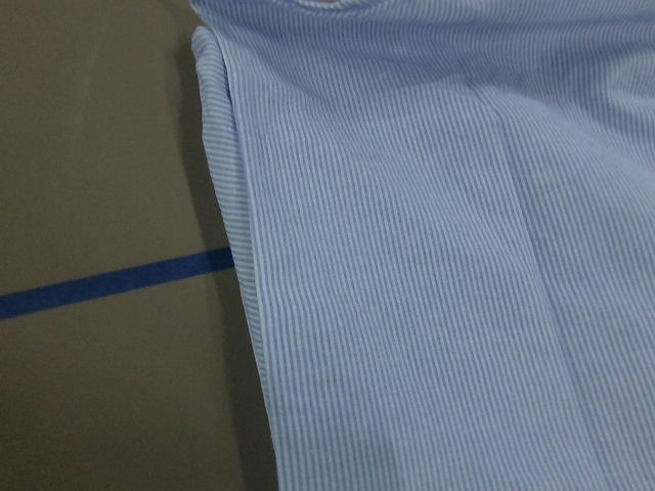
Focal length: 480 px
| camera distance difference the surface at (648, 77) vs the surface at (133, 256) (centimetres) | 5.0 |
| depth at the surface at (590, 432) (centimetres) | 19.6 |
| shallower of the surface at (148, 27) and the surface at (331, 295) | surface at (331, 295) |
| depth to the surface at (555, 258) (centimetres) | 21.1 |
